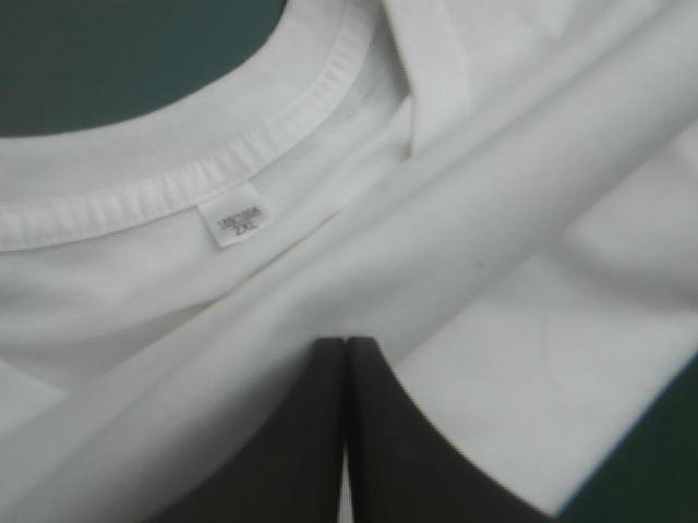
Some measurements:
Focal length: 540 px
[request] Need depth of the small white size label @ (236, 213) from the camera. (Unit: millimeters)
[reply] Roughly 135 mm
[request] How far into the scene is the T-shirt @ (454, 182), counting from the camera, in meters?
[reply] Roughly 0.15 m
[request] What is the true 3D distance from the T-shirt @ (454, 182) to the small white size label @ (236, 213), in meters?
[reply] Roughly 0.06 m
